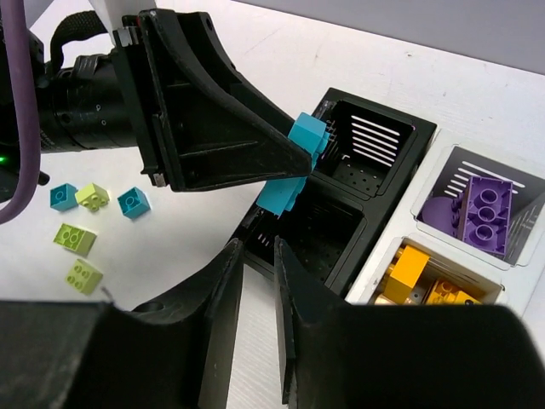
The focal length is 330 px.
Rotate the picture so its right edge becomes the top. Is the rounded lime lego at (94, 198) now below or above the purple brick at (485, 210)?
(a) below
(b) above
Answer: a
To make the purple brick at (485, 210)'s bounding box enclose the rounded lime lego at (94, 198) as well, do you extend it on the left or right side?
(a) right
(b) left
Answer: b
